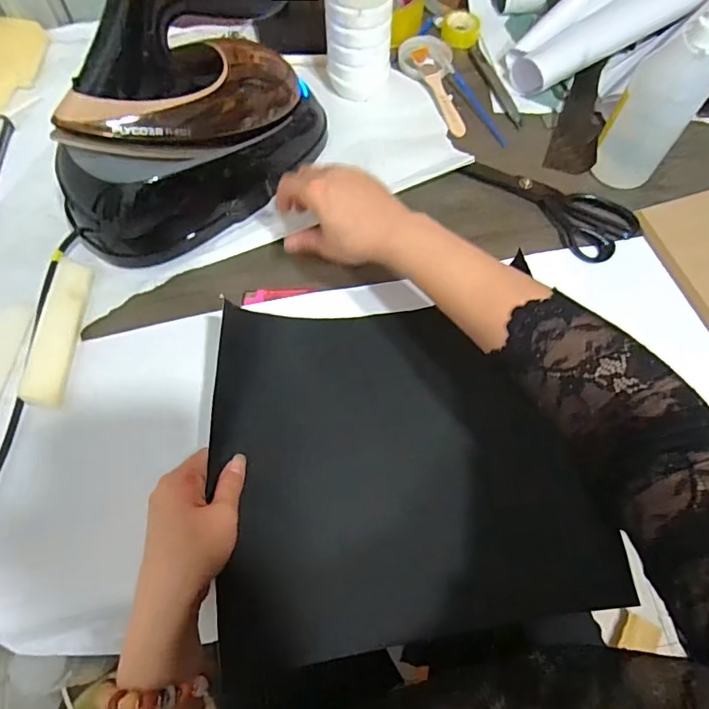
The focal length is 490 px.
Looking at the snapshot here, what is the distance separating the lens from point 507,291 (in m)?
0.351

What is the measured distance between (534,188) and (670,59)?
16.2 cm

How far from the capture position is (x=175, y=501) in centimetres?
36.0

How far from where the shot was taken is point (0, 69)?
640 millimetres

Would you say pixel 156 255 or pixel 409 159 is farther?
pixel 409 159

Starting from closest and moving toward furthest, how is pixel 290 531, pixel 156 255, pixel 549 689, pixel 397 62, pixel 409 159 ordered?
pixel 549 689 < pixel 290 531 < pixel 156 255 < pixel 409 159 < pixel 397 62

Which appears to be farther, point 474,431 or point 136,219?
point 136,219

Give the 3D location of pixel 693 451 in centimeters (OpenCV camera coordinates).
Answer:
(18.1, 5.2, 25.2)

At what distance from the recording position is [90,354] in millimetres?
477

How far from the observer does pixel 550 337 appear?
324mm

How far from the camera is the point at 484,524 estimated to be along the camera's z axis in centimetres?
41.4

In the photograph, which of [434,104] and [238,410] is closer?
[238,410]

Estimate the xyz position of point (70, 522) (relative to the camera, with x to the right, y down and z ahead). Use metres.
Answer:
(-0.247, 0.148, 0.433)

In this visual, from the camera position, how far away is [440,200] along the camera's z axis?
57.5 centimetres

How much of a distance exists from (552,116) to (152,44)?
0.476m

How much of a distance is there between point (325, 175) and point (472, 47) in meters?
0.404

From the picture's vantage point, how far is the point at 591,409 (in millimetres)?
311

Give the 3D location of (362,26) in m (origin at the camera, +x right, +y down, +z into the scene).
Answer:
(0.011, -0.362, 0.560)

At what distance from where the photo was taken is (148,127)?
45.9 centimetres

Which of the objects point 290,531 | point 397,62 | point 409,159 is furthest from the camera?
point 397,62

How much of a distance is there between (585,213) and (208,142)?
0.413m

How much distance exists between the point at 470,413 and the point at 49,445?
1.247 ft

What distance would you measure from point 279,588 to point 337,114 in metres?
0.551
